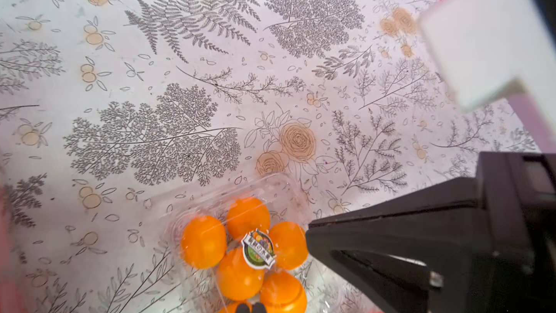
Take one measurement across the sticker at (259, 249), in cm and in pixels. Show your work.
Physical span ≈ 2.0 cm
Opposite edges: (242, 251), (273, 248)
Span in the image = √((273 - 242)² + (251 - 248)²) = 31 px
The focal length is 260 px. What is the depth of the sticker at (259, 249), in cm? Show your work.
Distance from the camera = focal length × physical span / span in the image = 260 × 2.0 / 31 = 16.8 cm
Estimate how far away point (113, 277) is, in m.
0.17
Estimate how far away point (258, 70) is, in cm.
26.3
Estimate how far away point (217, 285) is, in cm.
18.5
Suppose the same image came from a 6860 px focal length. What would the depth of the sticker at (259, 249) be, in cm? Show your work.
Distance from the camera = focal length × physical span / span in the image = 6860 × 2.0 / 31 = 442.6 cm
